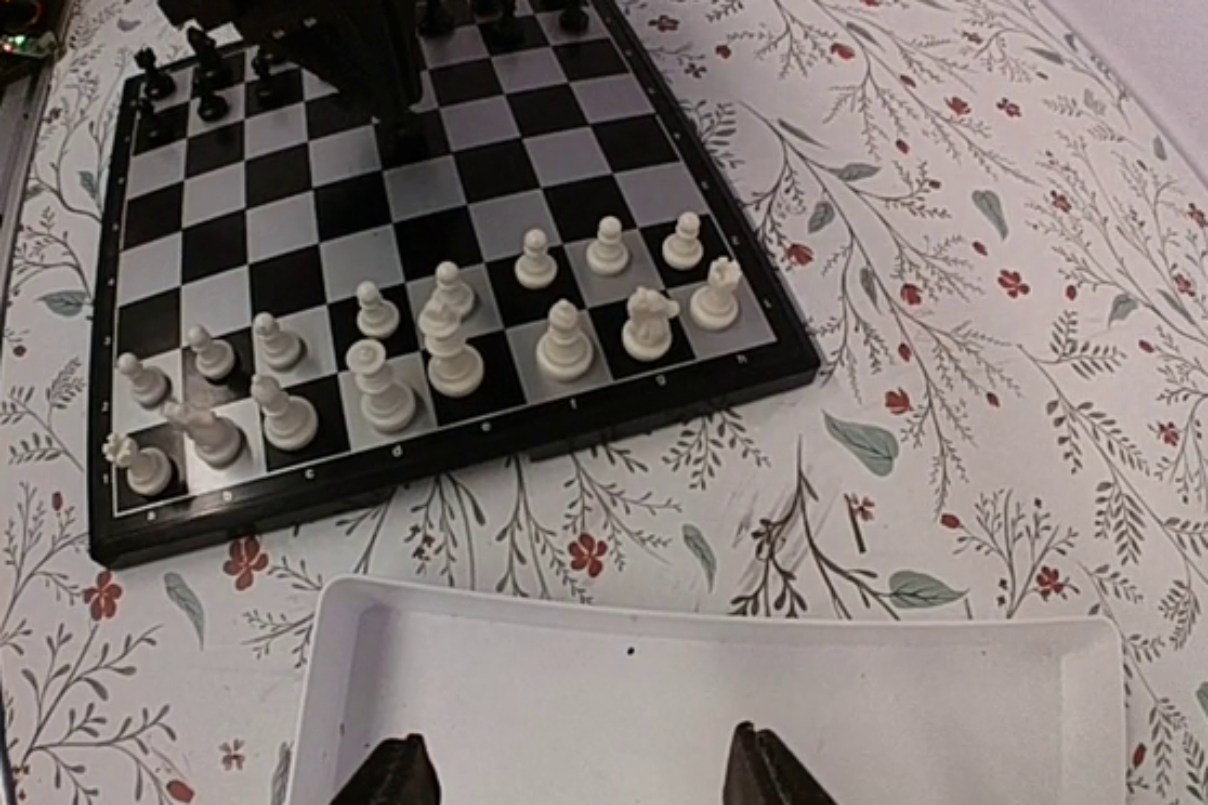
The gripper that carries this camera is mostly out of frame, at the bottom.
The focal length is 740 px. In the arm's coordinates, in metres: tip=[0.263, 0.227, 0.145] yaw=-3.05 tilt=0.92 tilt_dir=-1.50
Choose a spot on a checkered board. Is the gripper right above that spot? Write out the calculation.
Checkered board: pixel (267, 210)
Where the gripper would land: (565, 756)
Gap right in the image: about -0.125 m
Gap up in the image: about 0.212 m
Image right, in the arm's axes = (cos(yaw), sin(yaw)) = (cos(-3.05), sin(-3.05)) = (-0.996, -0.091)
Image up, in the arm's axes = (-sin(yaw), cos(yaw)) = (0.091, -0.996)
Move = gap right * image right + gap up * image up = -0.125 * (-0.996, -0.091) + 0.212 * (0.091, -0.996) = (0.144, -0.200) m
Target = tip + move = (0.263, 0.227) + (0.144, -0.200) = (0.407, 0.027) m
Length of the move = sqrt(0.144^2 + (-0.200)^2) = 0.246 m
Lined up (within 0.02 m)? 0.246 >= 0.02, so no
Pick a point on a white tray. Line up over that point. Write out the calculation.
White tray: pixel (968, 741)
Where the gripper would land: (565, 756)
Gap right in the image: about 0.141 m
Gap up in the image: about -0.010 m (measured in the arm's xy plane; from this camera angle, the point appears above the landing spot)
Image right, in the arm's axes = (cos(yaw), sin(yaw)) = (cos(-3.05), sin(-3.05)) = (-0.996, -0.091)
Image up, in the arm's axes = (-sin(yaw), cos(yaw)) = (0.091, -0.996)
Move = gap right * image right + gap up * image up = 0.141 * (-0.996, -0.091) + (-0.010) * (0.091, -0.996) = (-0.141, -0.003) m
Target = tip + move = (0.263, 0.227) + (-0.141, -0.003) = (0.122, 0.224) m
Length of the move = sqrt((-0.141)^2 + (-0.003)^2) = 0.141 m
Lined up before moving (within 0.02 m)? 0.141 >= 0.02, so no
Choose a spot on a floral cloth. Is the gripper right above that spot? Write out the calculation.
Floral cloth: pixel (1018, 275)
Where the gripper would land: (565, 756)
Gap right in the image: about 0.220 m
Gap up in the image: about 0.190 m
Image right, in the arm's axes = (cos(yaw), sin(yaw)) = (cos(-3.05), sin(-3.05)) = (-0.996, -0.091)
Image up, in the arm's axes = (-sin(yaw), cos(yaw)) = (0.091, -0.996)
Move = gap right * image right + gap up * image up = 0.220 * (-0.996, -0.091) + 0.190 * (0.091, -0.996) = (-0.202, -0.209) m
Target = tip + move = (0.263, 0.227) + (-0.202, -0.209) = (0.061, 0.018) m
Length of the move = sqrt((-0.202)^2 + (-0.209)^2) = 0.291 m
Lined up (within 0.02 m)? 0.291 >= 0.02, so no
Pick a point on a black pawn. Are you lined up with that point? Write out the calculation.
Black pawn: pixel (436, 27)
Where the gripper would land: (565, 756)
Gap right in the image: about -0.062 m
Gap up in the image: about 0.335 m
Image right, in the arm's axes = (cos(yaw), sin(yaw)) = (cos(-3.05), sin(-3.05)) = (-0.996, -0.091)
Image up, in the arm's axes = (-sin(yaw), cos(yaw)) = (0.091, -0.996)
Move = gap right * image right + gap up * image up = -0.062 * (-0.996, -0.091) + 0.335 * (0.091, -0.996) = (0.092, -0.328) m
Target = tip + move = (0.263, 0.227) + (0.092, -0.328) = (0.355, -0.101) m
Length of the move = sqrt(0.092^2 + (-0.328)^2) = 0.341 m
Lined up (within 0.02 m)? 0.341 >= 0.02, so no
